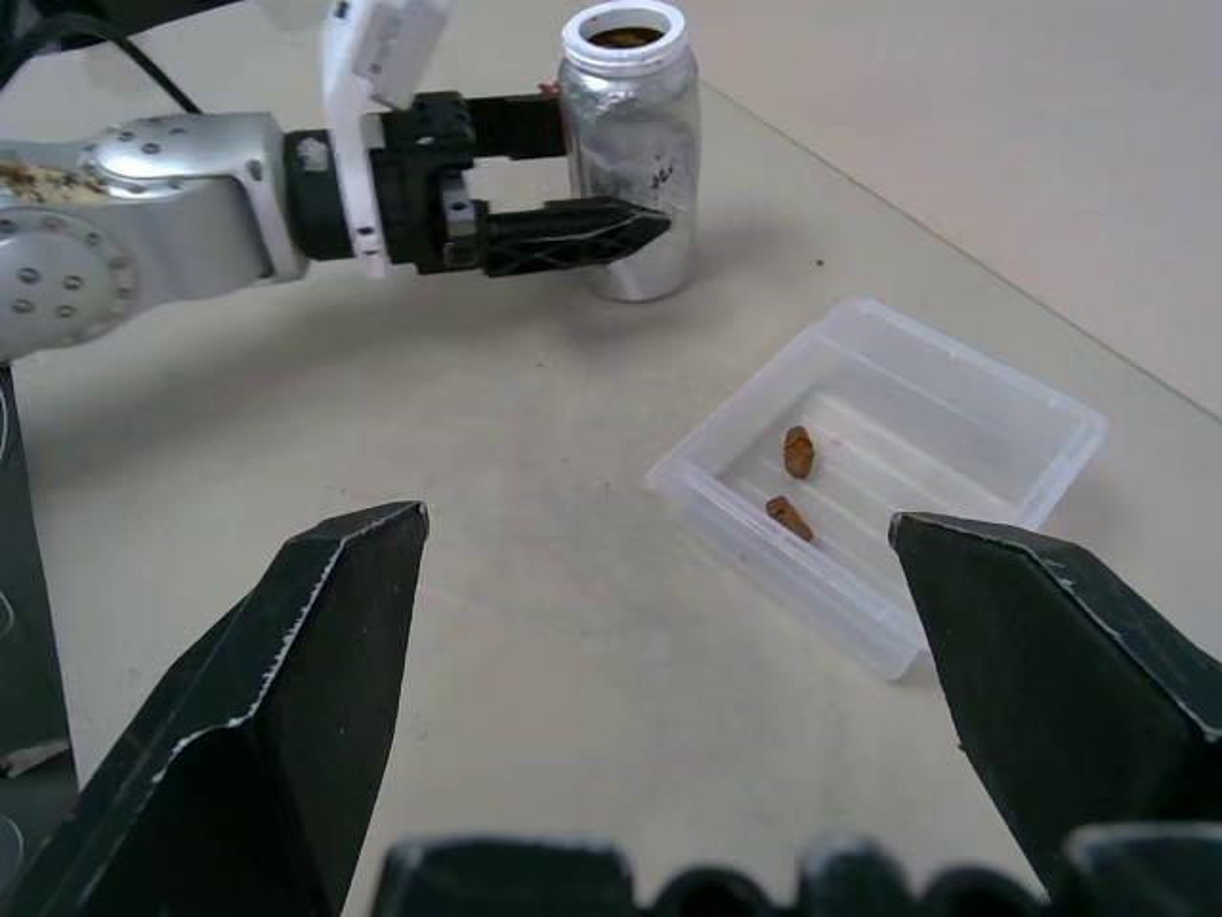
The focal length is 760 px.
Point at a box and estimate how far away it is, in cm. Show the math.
Pixel: (919, 421)
Opposite edges: (770, 592), (965, 348)
Span in pixels = sqrt((965 - 770)^2 + (592 - 348)^2) = 312 px
Physical span ≈ 11.6 cm
Depth = focal length * physical span / span in pixels = 760 * 11.6 / 312 = 28.3 cm
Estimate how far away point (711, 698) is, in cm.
24.1
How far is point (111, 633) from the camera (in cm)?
26.7
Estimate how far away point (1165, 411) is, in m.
0.29
